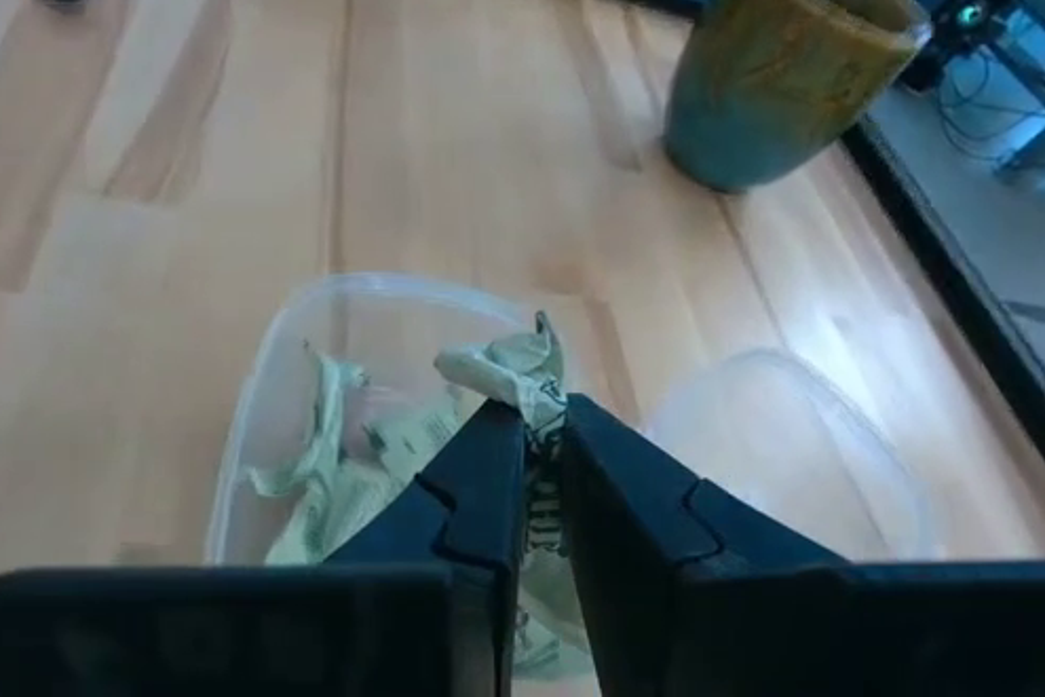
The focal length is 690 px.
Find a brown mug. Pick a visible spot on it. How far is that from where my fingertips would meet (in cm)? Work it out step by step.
Where the fingertips would meet: at (556, 430), depth ≈ 10.9 cm
Brown mug: at (788, 64), depth ≈ 31.6 cm
Ahead = object depth - fingertip depth = 31.6 - 10.9 = 20.7 cm
Right of the fingertips ≈ 12.7 cm
Down from the fingertips ≈ -13.3 cm
Total distance = √(ahead² + right² + down²) = √(20.7² + 12.7² + (-13.3)²) = 27.7 cm
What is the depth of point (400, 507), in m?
0.069
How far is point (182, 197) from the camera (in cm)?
26.3
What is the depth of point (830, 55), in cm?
30.9
